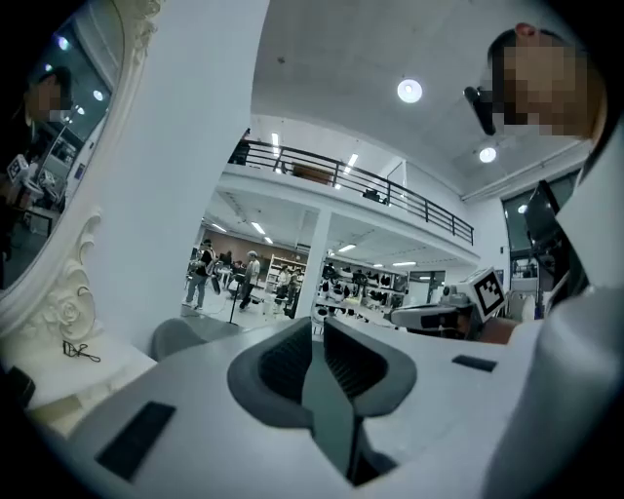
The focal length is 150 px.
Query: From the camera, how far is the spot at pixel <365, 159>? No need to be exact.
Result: Around 4.6 m.
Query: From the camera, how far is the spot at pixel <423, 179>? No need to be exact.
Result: Around 3.7 m.
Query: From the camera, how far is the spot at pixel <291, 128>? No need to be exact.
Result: Around 4.1 m.
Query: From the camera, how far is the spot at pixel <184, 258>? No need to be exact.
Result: Around 0.6 m.
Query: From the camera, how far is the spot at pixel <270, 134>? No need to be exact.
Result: Around 4.5 m.
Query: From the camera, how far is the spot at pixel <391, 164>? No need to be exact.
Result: Around 4.3 m.
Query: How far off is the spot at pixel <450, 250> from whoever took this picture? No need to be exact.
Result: 3.1 m from the camera.
